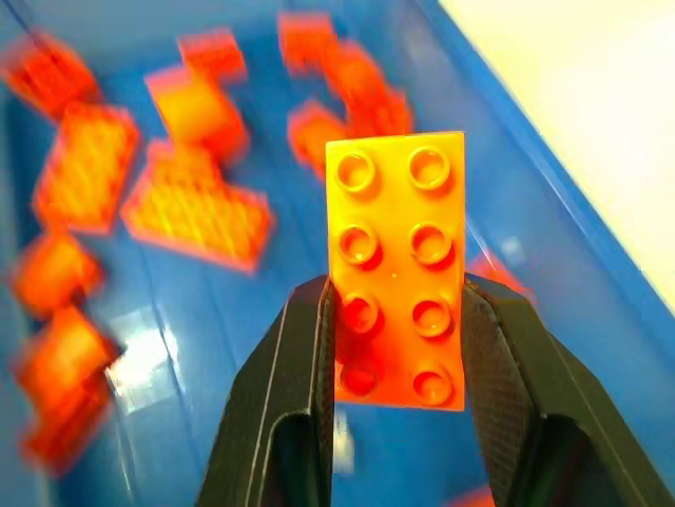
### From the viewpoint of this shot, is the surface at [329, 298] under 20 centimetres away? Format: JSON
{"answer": true}

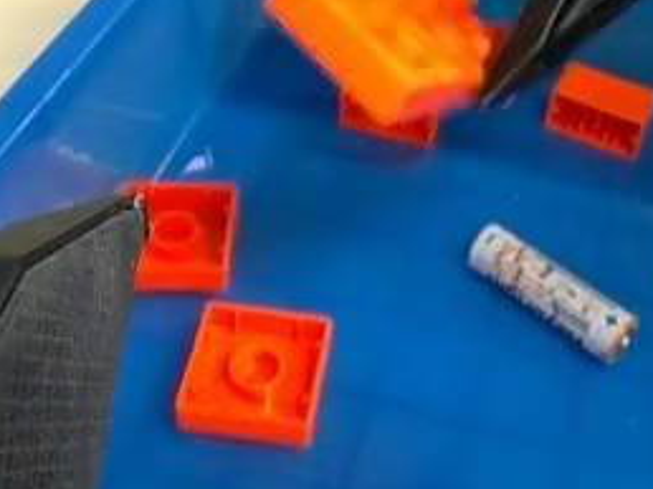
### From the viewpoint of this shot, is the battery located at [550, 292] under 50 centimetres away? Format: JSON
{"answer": true}

